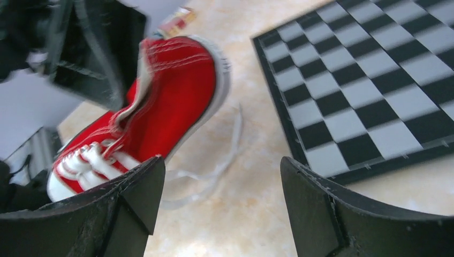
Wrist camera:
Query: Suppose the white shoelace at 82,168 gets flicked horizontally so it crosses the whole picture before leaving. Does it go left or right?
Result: Right
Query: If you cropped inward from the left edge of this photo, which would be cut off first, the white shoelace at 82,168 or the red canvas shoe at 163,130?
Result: The white shoelace
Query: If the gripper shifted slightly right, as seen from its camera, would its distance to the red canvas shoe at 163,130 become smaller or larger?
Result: Larger
